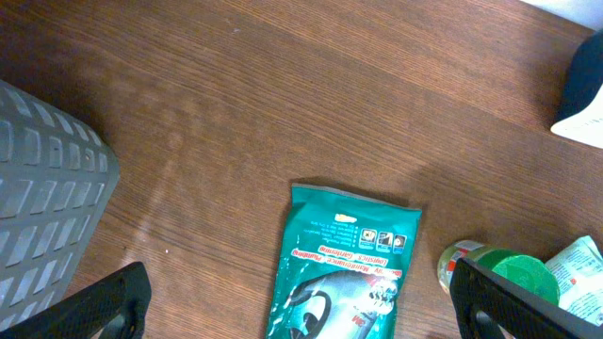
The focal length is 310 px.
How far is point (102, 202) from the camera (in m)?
0.309
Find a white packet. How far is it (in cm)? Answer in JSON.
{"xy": [575, 266], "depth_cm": 31.7}
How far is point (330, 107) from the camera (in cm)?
35.1
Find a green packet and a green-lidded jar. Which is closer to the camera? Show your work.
Green packet: at (350, 232), depth ≈ 31.4 cm
Green-lidded jar: at (513, 265), depth ≈ 25.8 cm
Compare the depths: 25.8 < 31.4
Closer to the camera: green-lidded jar
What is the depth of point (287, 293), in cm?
31.8
